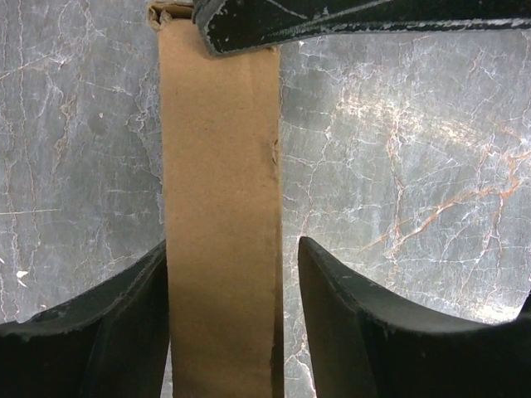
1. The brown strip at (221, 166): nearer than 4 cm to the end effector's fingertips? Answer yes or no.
No.
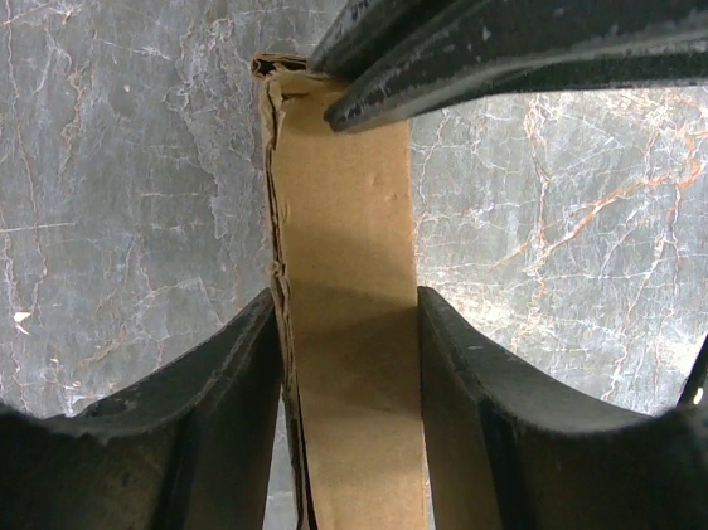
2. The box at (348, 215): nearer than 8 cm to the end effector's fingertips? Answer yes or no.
Yes.
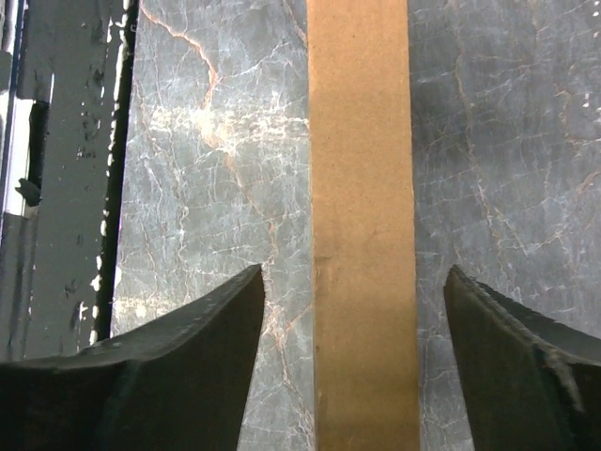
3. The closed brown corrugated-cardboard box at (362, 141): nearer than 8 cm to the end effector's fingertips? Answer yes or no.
Yes.
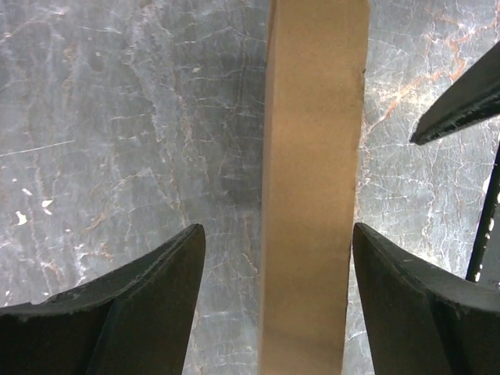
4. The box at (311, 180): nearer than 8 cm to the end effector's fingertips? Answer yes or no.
Yes.
